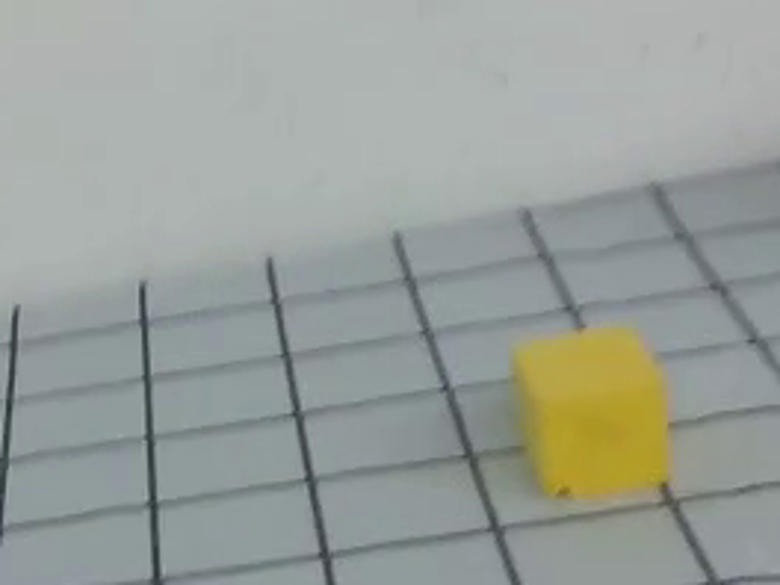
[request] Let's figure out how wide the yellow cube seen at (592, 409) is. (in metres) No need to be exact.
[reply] ~0.04 metres
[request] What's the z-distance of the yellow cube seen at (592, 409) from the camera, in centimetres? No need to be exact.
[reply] ~50 centimetres
